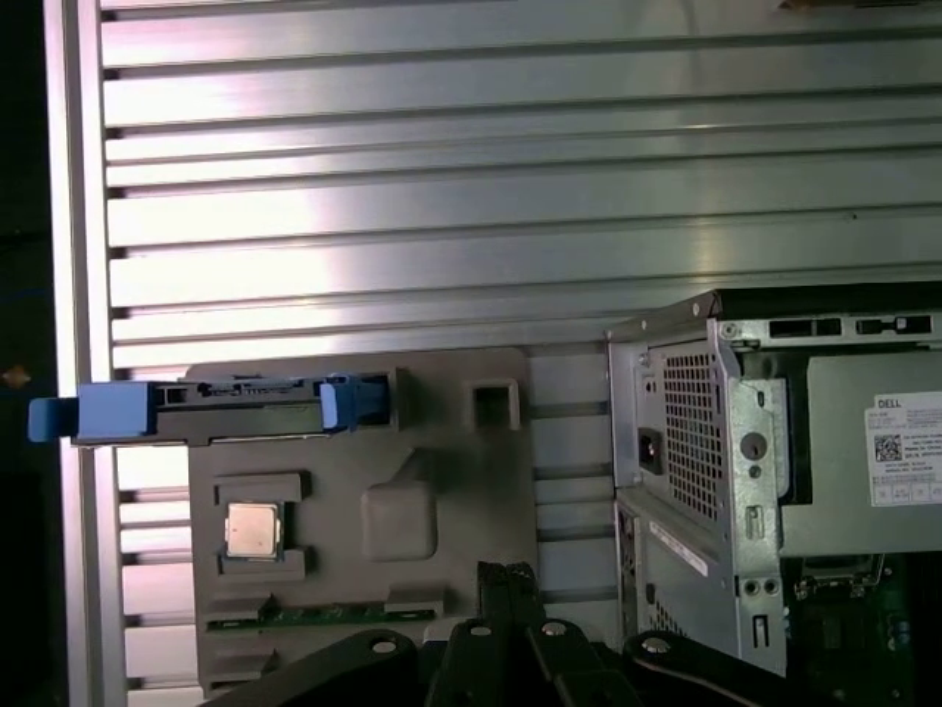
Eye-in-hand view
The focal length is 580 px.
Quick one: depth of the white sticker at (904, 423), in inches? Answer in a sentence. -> The white sticker at (904, 423) has a depth from the camera of 8.6 in.
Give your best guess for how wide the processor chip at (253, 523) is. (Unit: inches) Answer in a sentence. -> The true width of the processor chip at (253, 523) is 1.3 in.
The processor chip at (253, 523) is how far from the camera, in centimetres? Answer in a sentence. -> Along the camera's viewing axis, the processor chip at (253, 523) is 35.4 cm out.
